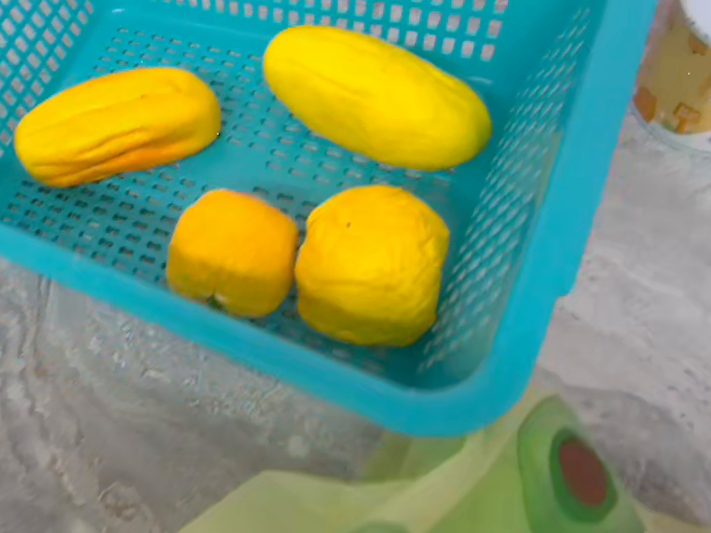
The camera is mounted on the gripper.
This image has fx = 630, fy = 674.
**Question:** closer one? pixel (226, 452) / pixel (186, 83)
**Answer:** Pixel (226, 452).

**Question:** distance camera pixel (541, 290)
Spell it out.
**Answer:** Twenty-four centimetres.

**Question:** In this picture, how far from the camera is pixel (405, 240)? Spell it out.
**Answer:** Twenty-nine centimetres.

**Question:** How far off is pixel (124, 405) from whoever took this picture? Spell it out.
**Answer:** Thirty-two centimetres.

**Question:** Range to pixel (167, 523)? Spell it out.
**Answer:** Thirty centimetres.

